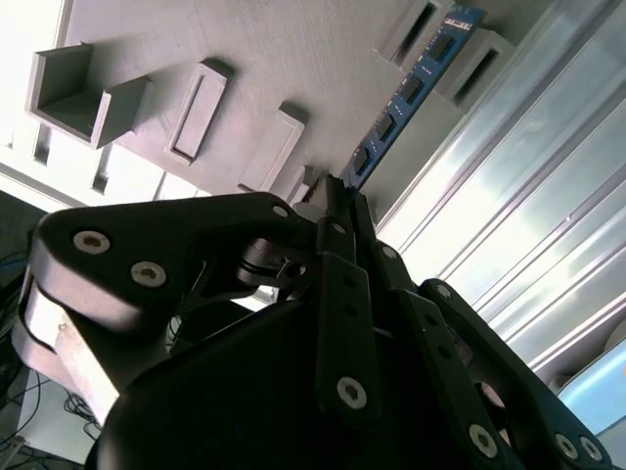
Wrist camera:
[request] Tell me the distance between the camera and the spot at (462,431). No need to be exact.
[reply] ~7 centimetres
[request] Which has the lower depth value, the spot at (161,441) or the spot at (532,156)?
[reply] the spot at (161,441)
[request] So is the spot at (370,236) further from the camera than 20 centimetres, would you say?
[reply] no
